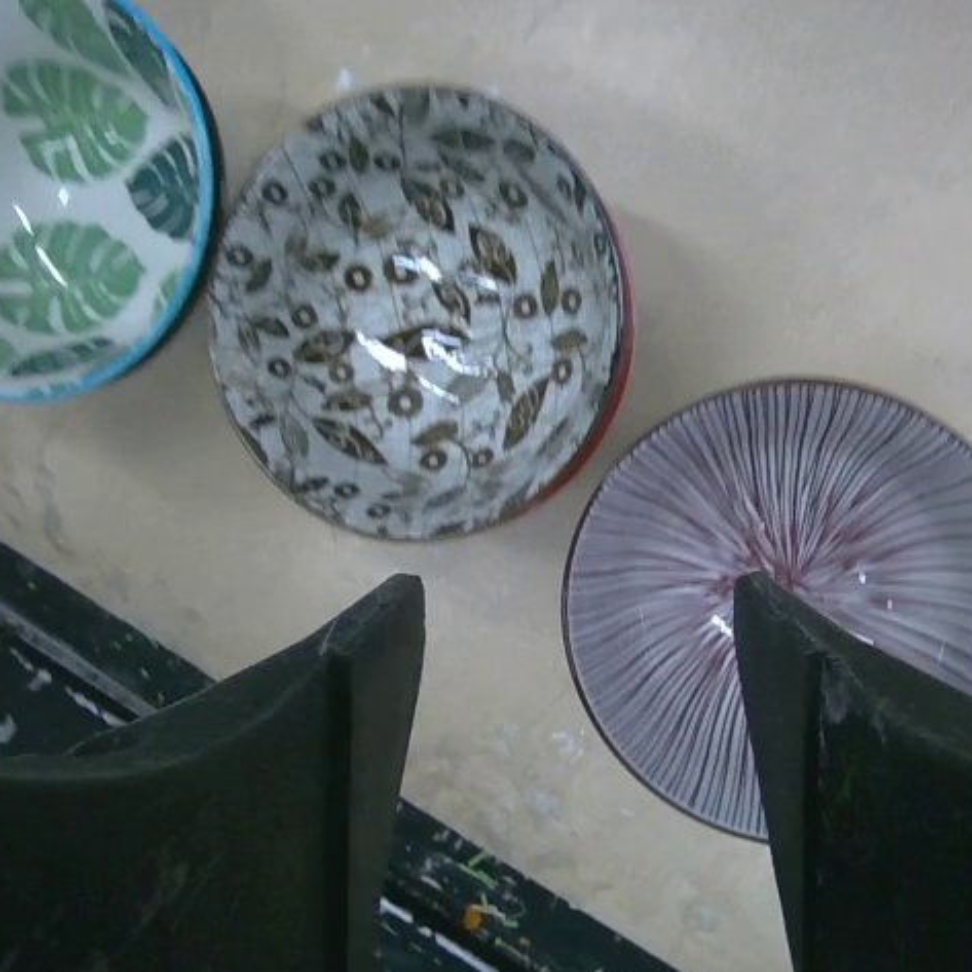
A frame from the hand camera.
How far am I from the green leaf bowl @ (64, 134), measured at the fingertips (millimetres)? 253
